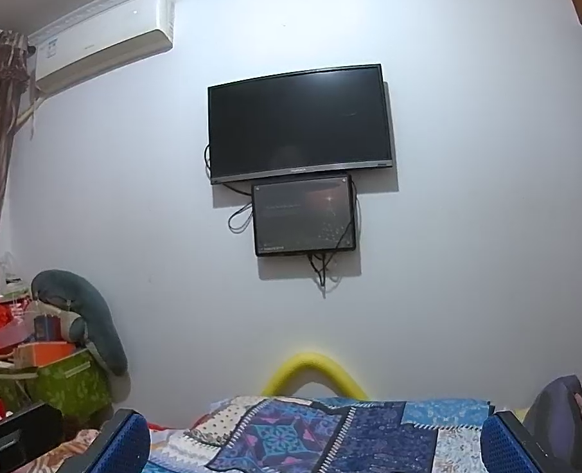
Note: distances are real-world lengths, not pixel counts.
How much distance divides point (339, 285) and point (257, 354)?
17.68 inches

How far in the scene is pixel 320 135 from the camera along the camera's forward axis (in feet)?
4.99

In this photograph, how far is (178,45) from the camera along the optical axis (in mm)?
1736

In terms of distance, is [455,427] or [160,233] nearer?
[455,427]

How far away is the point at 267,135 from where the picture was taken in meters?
1.56

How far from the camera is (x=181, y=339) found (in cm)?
167.5

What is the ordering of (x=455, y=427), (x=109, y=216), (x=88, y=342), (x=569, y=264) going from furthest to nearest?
(x=109, y=216)
(x=88, y=342)
(x=569, y=264)
(x=455, y=427)

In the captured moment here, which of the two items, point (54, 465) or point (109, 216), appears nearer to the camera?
point (54, 465)

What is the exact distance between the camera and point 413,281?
4.915ft

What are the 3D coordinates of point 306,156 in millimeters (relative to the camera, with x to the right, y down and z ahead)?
(58, -312, 1526)

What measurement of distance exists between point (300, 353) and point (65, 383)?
1.03 meters

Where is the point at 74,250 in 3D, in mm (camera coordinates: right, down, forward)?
(-1090, 33, 1801)

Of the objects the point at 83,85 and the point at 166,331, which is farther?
the point at 83,85

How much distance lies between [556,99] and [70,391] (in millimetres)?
2465

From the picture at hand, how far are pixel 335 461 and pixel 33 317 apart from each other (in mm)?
1517

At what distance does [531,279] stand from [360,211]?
0.76 metres

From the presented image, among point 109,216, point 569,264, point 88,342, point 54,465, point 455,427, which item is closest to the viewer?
point 455,427

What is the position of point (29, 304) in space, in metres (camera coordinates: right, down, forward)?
(-1.323, 0.279, 1.669)

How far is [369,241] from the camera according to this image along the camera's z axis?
1537 mm

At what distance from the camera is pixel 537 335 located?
1385mm

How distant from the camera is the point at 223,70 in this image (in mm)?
1684

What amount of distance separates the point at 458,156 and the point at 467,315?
641mm

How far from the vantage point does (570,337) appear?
1.35 meters
